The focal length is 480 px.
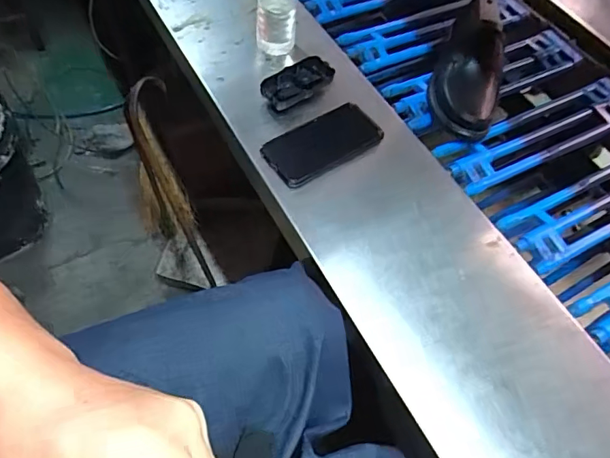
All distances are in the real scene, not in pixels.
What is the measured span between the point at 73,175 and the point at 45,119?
276 mm

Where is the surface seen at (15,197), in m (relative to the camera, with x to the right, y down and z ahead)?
(-0.711, -0.076, 1.172)

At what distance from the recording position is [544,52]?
912mm

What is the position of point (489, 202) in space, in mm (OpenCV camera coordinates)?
(387, -56, 1002)

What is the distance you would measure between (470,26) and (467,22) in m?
0.011

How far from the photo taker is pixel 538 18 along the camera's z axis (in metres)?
0.976

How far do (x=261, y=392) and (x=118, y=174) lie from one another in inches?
47.28

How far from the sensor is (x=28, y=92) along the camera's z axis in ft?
5.135

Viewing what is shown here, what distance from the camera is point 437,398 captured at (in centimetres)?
50.1

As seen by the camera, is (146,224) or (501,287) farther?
(146,224)

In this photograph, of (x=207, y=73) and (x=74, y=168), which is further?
(x=74, y=168)

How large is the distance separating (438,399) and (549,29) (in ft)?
2.651

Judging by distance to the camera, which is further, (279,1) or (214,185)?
(214,185)

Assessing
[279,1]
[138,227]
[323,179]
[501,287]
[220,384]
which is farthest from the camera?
[138,227]

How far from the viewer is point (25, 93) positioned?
1.563 meters

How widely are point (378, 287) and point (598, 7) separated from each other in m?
0.890

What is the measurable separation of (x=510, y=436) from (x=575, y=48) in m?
0.780

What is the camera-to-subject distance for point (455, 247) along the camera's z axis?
0.590 meters

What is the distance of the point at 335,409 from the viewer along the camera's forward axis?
1.680ft

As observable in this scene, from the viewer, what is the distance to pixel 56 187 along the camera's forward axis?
1.500 m

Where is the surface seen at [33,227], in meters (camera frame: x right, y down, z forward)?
(-0.737, -0.003, 1.298)

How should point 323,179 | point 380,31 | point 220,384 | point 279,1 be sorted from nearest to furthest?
1. point 220,384
2. point 323,179
3. point 279,1
4. point 380,31

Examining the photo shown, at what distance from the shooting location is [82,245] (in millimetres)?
1369
